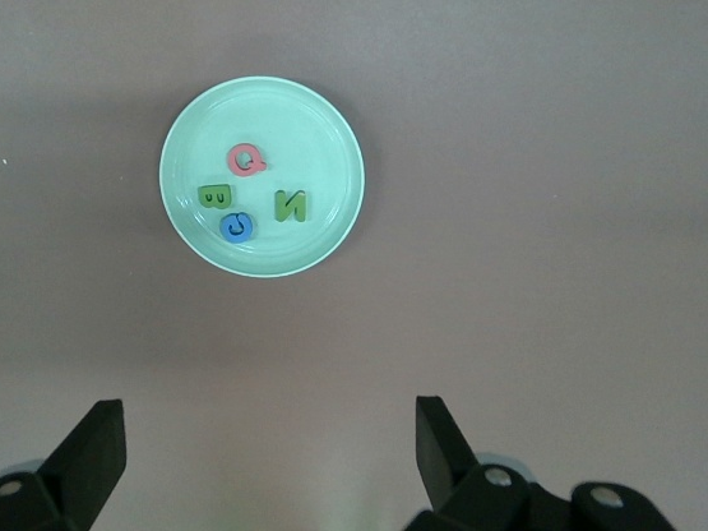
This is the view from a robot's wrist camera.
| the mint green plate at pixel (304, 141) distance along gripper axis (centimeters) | 33 |
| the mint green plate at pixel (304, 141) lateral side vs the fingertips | right |
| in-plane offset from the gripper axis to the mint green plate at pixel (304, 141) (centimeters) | 2 to the right, then 11 up |
